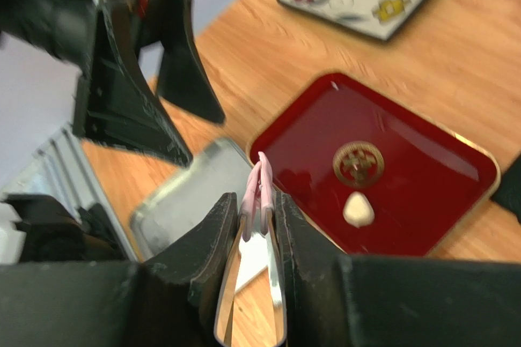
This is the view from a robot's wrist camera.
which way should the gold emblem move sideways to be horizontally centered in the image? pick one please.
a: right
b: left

b

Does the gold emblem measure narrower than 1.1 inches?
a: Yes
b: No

b

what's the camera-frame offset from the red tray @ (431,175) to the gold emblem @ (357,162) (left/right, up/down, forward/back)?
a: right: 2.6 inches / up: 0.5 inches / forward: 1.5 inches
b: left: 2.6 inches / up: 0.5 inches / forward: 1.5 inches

b

